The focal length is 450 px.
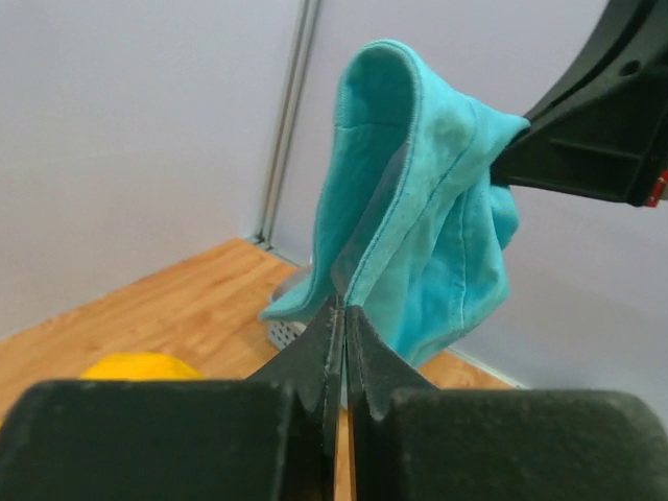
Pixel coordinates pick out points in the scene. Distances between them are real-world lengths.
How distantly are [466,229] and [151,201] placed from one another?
0.62m

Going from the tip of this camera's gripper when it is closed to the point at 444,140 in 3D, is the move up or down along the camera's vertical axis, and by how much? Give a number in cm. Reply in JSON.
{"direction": "up", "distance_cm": 5.8}

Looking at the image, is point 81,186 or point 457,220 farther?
point 81,186

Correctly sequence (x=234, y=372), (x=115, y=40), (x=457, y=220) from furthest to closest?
1. (x=234, y=372)
2. (x=115, y=40)
3. (x=457, y=220)

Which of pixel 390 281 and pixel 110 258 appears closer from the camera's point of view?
pixel 390 281

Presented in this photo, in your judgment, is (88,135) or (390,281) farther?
(88,135)

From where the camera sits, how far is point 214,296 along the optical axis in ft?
2.55

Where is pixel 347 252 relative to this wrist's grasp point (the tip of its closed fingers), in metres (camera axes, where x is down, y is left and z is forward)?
(-0.019, -0.001, 0.019)

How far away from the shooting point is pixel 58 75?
1.681 feet

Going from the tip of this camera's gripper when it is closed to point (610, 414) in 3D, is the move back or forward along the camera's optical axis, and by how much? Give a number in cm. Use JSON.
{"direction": "back", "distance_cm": 11.6}

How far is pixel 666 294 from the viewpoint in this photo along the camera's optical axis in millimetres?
688

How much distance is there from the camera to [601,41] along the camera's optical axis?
229 millimetres

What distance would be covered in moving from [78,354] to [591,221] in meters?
0.78

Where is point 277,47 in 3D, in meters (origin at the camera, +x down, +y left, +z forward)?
(-0.363, 0.101, 0.808)

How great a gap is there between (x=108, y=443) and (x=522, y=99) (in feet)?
2.57

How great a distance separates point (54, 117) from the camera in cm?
52.9

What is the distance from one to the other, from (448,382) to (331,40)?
63.8cm

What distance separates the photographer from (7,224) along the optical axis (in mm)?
535

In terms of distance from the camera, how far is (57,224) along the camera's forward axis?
23.31 inches

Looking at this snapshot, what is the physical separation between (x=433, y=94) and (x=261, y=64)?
2.366 ft

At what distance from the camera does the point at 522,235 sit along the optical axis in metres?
0.77

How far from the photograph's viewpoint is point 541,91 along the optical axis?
2.263 ft

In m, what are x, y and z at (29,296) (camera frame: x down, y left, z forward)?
(0.062, 0.402, 0.602)

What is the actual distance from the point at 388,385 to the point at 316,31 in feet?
2.83

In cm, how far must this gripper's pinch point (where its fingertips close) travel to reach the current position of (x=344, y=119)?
6.7

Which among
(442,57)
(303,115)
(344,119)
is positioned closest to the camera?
(344,119)

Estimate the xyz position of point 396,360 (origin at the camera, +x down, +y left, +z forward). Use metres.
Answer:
(0.023, -0.013, 0.093)
